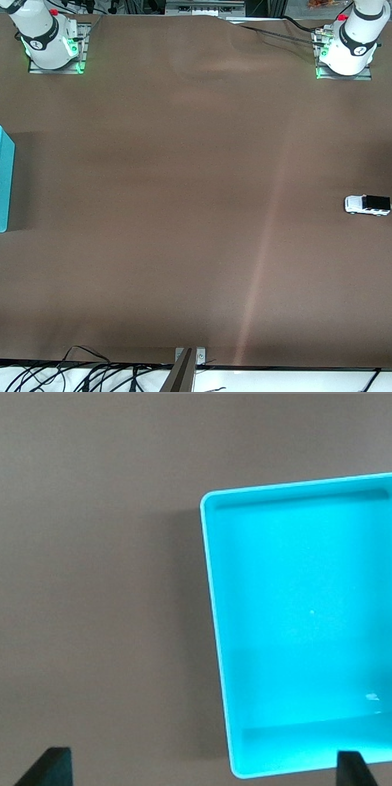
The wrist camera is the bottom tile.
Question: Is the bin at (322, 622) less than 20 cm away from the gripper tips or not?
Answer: No

